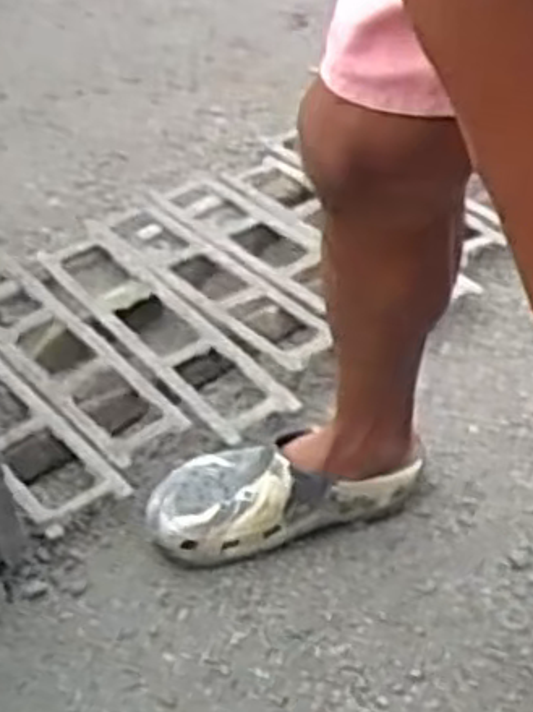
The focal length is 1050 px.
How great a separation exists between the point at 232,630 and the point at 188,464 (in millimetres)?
171

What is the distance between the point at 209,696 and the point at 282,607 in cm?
10.8

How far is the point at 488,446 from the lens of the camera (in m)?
1.074

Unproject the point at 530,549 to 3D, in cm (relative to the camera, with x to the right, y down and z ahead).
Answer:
(24.2, 17.8, 97.0)

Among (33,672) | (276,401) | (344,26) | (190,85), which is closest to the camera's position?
(344,26)

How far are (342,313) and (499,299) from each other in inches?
22.35

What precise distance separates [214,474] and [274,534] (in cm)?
8.0

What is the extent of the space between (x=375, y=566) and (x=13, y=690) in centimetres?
33.6

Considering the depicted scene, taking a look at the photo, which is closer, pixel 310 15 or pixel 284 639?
pixel 284 639

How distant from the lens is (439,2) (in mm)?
302

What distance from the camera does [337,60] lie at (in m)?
0.562

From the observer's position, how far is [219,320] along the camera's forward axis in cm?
116.4

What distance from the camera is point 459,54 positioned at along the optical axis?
306mm

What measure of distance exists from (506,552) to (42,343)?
0.536 metres

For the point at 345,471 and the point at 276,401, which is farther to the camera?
the point at 276,401

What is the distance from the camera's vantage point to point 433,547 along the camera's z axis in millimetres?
972

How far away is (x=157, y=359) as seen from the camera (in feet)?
3.699

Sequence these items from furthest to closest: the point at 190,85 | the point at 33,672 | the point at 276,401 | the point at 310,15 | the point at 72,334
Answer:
the point at 310,15
the point at 190,85
the point at 72,334
the point at 276,401
the point at 33,672

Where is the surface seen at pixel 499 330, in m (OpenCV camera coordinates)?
(0.266, -0.028, 1.224)

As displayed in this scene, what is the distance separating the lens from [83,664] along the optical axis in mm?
868

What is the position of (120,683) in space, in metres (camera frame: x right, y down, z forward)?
(-0.121, 0.272, 0.853)

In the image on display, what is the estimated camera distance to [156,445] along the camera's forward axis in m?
1.035

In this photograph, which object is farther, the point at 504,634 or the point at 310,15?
the point at 310,15
